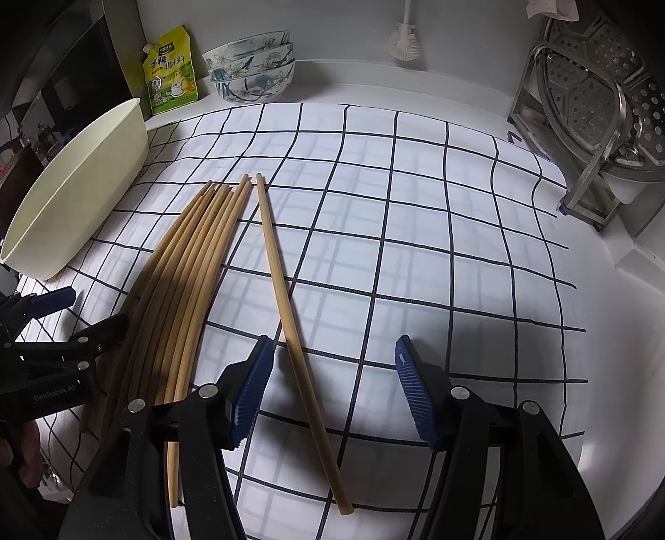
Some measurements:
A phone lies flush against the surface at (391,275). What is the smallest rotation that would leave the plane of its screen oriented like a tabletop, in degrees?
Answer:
0
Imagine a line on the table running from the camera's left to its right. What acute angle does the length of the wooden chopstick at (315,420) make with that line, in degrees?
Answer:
74
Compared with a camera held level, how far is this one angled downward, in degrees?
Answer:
60
